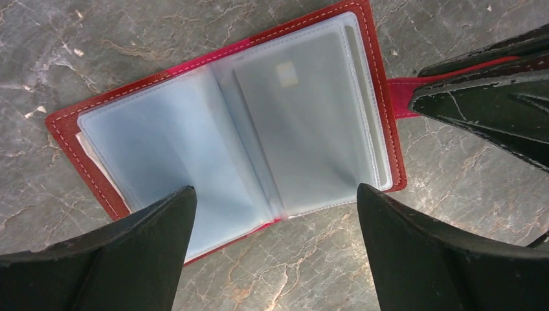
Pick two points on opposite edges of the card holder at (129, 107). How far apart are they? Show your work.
Physical size ≈ 15.6 cm
Opposite edges: (99, 200), (385, 89)
Size in pixels = √((385 - 99)² + (200 - 89)²) = 307 px
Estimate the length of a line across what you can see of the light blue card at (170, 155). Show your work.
Physical size ≈ 9.2 cm
Opposite edges: (143, 92), (210, 249)
Size in pixels = √((210 - 143)² + (249 - 92)²) = 171 px
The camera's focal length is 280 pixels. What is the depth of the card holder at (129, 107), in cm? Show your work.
Distance from the camera = focal length × physical size / size in pixels = 280 × 15.6 / 307 = 14.2 cm
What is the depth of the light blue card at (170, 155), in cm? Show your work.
Distance from the camera = focal length × physical size / size in pixels = 280 × 9.2 / 171 = 15.1 cm
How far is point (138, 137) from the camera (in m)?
0.14
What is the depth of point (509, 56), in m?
0.10
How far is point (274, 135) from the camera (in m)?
0.14
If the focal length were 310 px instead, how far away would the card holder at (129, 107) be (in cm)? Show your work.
Distance from the camera = focal length × physical size / size in pixels = 310 × 15.6 / 307 = 15.8 cm
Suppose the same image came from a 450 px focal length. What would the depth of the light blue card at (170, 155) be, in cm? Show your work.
Distance from the camera = focal length × physical size / size in pixels = 450 × 9.2 / 171 = 24.2 cm
